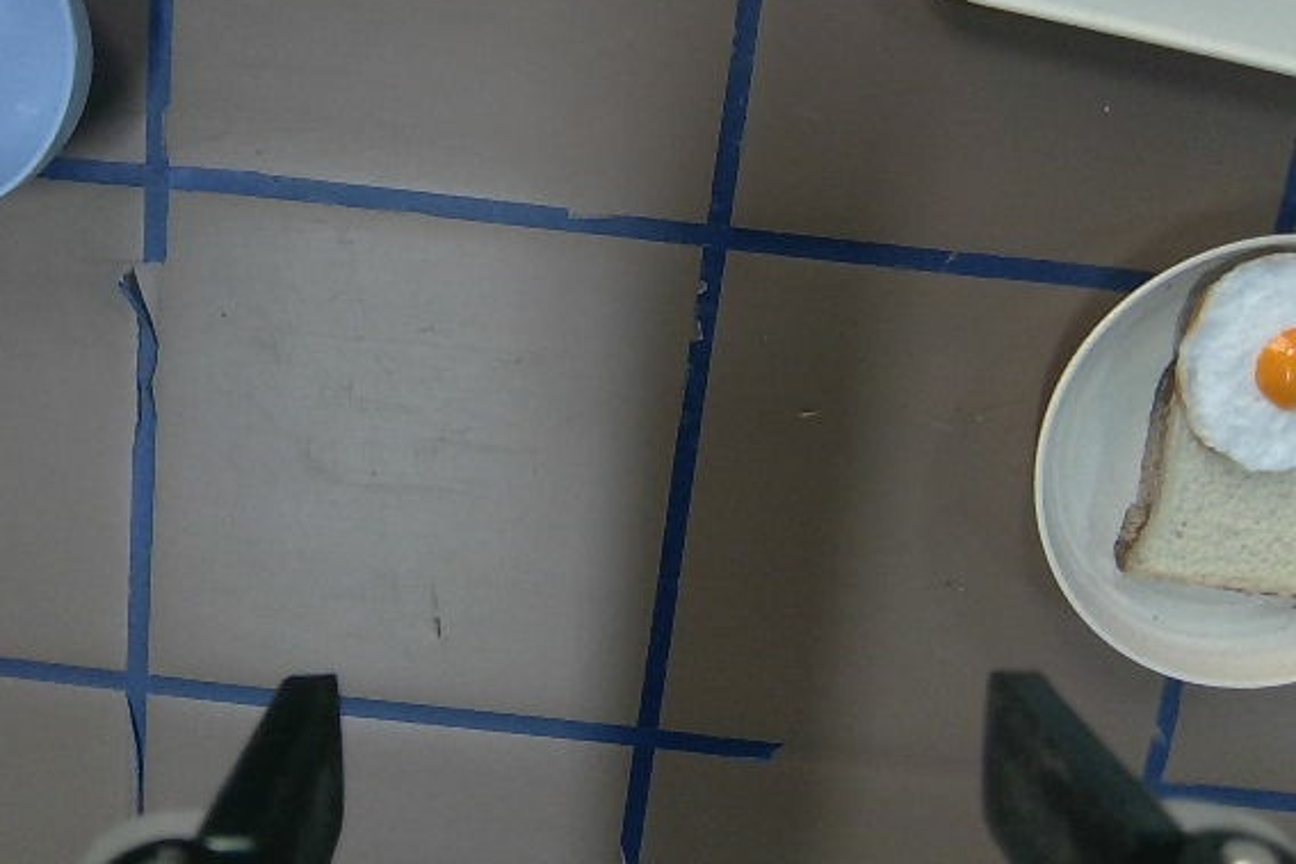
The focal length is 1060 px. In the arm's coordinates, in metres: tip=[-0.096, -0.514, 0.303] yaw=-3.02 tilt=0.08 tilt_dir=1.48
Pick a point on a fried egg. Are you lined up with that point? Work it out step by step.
Fried egg: pixel (1237, 349)
Where the gripper would land: (611, 325)
Gap right in the image ≈ 0.256 m
Gap up in the image ≈ -0.008 m
Image right, in the arm's axes = (cos(yaw), sin(yaw)) = (cos(-3.02), sin(-3.02)) = (-0.993, -0.121)
Image up, in the arm's axes = (-sin(yaw), cos(yaw)) = (0.121, -0.993)
Move = gap right × image right + gap up × image up = 0.256 × (-0.993, -0.121) + (-0.008) × (0.121, -0.993) = (-0.255, -0.023) m
Goal = tip + move = (-0.096, -0.514) + (-0.255, -0.023) = (-0.351, -0.537) m
Distance to move = √((-0.255)² + (-0.023)²) = 0.256 m
Lined up (within 0.02 m)? 0.256 ≥ 0.02, so no
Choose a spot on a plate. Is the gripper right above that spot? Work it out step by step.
Plate: pixel (1212, 637)
Where the gripper would land: (611, 325)
Gap right in the image ≈ 0.269 m
Gap up in the image ≈ -0.145 m
Image right, in the arm's axes = (cos(yaw), sin(yaw)) = (cos(-3.02), sin(-3.02)) = (-0.993, -0.121)
Image up, in the arm's axes = (-sin(yaw), cos(yaw)) = (0.121, -0.993)
Move = gap right × image right + gap up × image up = 0.269 × (-0.993, -0.121) + (-0.145) × (0.121, -0.993) = (-0.285, 0.111) m
Goal = tip + move = (-0.096, -0.514) + (-0.285, 0.111) = (-0.381, -0.403) m
Distance to move = √((-0.285)² + 0.111²) = 0.306 m
Lined up (within 0.02 m)? 0.306 ≥ 0.02, so no
